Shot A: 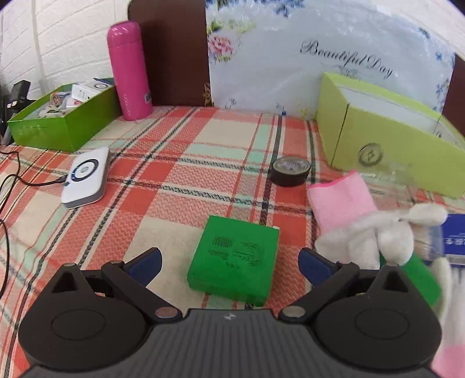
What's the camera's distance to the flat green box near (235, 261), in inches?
6
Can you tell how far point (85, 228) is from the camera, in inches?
7
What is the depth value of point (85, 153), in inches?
10
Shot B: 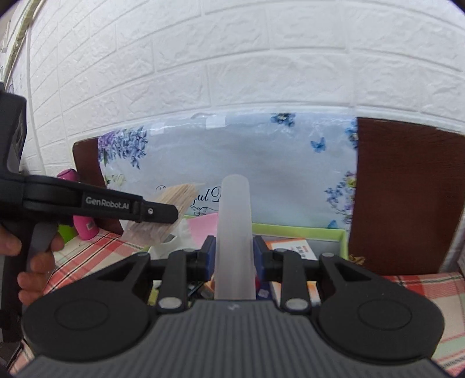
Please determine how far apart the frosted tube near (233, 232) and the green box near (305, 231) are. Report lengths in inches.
7
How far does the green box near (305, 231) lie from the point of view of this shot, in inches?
12
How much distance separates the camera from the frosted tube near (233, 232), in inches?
6
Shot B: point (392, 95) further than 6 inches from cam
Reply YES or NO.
YES
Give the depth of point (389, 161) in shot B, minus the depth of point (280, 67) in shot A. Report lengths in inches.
-4
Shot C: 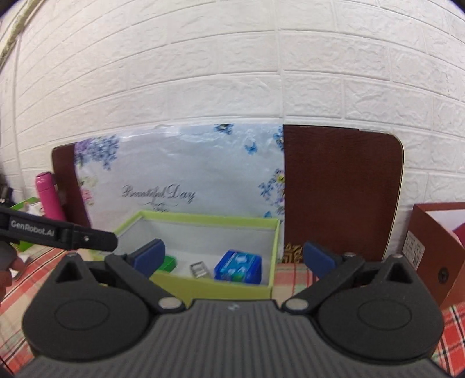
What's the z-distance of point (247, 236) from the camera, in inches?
15
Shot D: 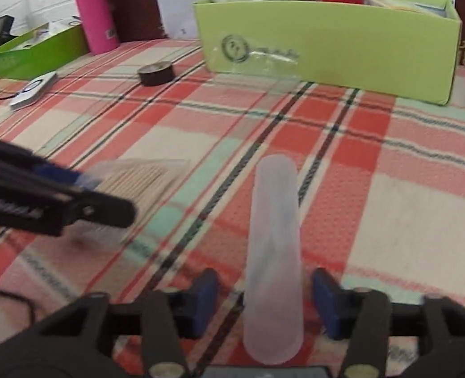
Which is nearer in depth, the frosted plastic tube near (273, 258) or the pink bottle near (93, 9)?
frosted plastic tube
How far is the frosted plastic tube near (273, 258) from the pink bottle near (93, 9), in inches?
25
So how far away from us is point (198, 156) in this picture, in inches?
10
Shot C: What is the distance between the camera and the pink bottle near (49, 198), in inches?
18
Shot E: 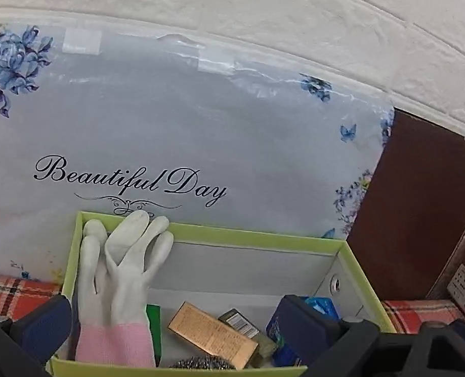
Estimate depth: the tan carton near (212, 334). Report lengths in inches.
12
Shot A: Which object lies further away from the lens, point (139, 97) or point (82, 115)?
point (139, 97)
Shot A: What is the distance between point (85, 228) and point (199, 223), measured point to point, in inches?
5
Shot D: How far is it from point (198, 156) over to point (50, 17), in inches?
32
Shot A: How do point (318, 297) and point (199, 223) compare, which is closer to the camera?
point (318, 297)
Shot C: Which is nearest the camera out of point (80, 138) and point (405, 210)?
point (405, 210)
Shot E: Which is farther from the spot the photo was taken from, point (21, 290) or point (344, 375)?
point (21, 290)
